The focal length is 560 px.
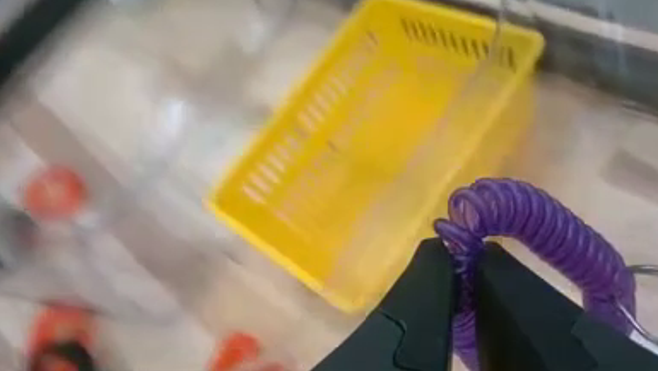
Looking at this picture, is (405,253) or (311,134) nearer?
(405,253)

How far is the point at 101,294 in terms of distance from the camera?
380 mm

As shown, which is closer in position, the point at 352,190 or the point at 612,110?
the point at 612,110

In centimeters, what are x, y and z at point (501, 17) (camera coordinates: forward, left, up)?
(30.6, -10.0, 9.7)

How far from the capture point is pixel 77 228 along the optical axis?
425mm

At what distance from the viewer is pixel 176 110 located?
0.440 meters

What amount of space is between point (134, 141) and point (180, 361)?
0.622 feet

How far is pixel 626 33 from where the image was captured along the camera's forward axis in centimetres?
26.6

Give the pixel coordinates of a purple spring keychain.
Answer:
(534, 240)

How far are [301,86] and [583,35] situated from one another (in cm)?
15.5

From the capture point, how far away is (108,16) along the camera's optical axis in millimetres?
565

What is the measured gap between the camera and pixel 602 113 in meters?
0.271

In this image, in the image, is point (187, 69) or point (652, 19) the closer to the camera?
point (652, 19)

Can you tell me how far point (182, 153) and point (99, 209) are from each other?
0.072m

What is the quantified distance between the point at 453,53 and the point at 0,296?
0.358 m

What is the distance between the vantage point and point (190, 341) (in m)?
0.329

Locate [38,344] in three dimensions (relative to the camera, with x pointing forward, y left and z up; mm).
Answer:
(381, 181, -100)

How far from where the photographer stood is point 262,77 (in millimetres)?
412
